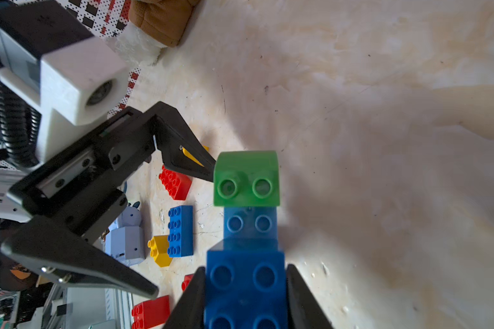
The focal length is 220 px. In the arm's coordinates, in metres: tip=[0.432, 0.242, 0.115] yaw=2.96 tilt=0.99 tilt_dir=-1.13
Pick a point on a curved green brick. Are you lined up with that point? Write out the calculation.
Curved green brick: at (245, 169)
Where the gripper would land if lowered straight down: (241, 282)
Offset right in the picture ≈ 0.003 m
Offset up in the picture ≈ 0.047 m
Picture right, in the arm's axes = (cos(yaw), sin(yaw)) = (cos(2.96), sin(2.96)) = (-0.984, 0.181)
Picture up, in the arm's axes = (-sin(yaw), cos(yaw)) = (-0.181, -0.984)
Move = offset right · picture right + offset up · picture up = 0.003 · (-0.984, 0.181) + 0.047 · (-0.181, -0.984) = (-0.011, -0.046) m
Target = tip + move = (0.432, 0.242) + (-0.011, -0.046) = (0.421, 0.196) m
Length of the move = √((-0.011)² + (-0.046)²) = 0.047 m
Lined up (within 0.02 m)? 0.047 ≥ 0.02, so no
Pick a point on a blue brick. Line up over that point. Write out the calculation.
Blue brick: at (181, 214)
Where the gripper would land if lowered straight down: (241, 282)
Offset right in the picture ≈ -0.198 m
Offset up in the picture ≈ 0.038 m
Picture right, in the arm's axes = (cos(yaw), sin(yaw)) = (cos(2.96), sin(2.96)) = (-0.984, 0.181)
Picture up, in the arm's axes = (-sin(yaw), cos(yaw)) = (-0.181, -0.984)
Move = offset right · picture right + offset up · picture up = -0.198 · (-0.984, 0.181) + 0.038 · (-0.181, -0.984) = (0.188, -0.073) m
Target = tip + move = (0.432, 0.242) + (0.188, -0.073) = (0.620, 0.169) m
Length of the move = √(0.188² + (-0.073)²) = 0.202 m
Lined up to begin with (within 0.02 m)? 0.202 ≥ 0.02, so no
